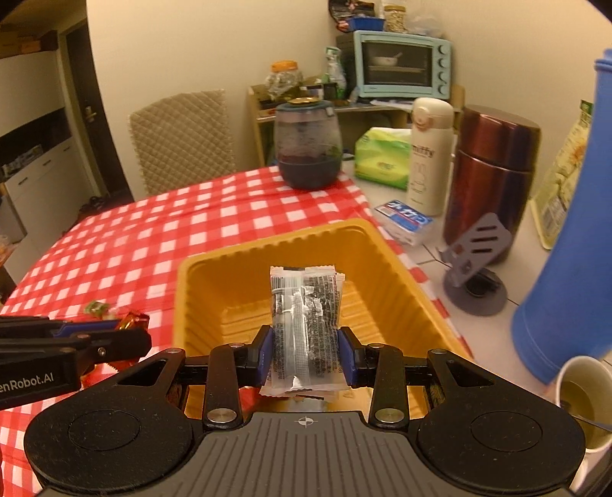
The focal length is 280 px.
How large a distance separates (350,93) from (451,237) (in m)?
0.982

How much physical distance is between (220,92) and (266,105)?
0.196 meters

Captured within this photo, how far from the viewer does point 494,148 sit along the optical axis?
25.5cm

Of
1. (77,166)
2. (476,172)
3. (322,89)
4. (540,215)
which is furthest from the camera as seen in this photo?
(77,166)

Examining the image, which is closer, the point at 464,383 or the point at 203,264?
the point at 464,383

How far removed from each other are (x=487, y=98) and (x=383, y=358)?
121.0 centimetres

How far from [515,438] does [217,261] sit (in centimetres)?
29.1

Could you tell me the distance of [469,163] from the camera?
291mm

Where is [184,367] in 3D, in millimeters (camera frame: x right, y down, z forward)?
(-39, 33, 82)

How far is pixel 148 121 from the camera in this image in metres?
0.939

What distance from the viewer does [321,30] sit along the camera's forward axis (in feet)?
3.312

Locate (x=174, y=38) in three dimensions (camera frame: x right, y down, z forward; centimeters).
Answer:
(-59.4, -103.7, 90.4)

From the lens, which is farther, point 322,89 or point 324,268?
point 322,89

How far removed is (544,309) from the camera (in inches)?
7.83

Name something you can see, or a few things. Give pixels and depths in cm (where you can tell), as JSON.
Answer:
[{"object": "brown flask", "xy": [493, 172], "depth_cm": 26.8}, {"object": "dark glass jar", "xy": [308, 143]}, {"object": "white flask", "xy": [428, 153], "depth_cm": 36.5}, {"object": "chair", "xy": [184, 138], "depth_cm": 102.6}, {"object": "cup", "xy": [581, 398]}, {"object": "blue thermos", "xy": [570, 245]}]

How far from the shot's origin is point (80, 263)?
429 millimetres

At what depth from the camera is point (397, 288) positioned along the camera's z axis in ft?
0.815

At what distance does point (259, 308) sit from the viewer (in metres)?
0.316
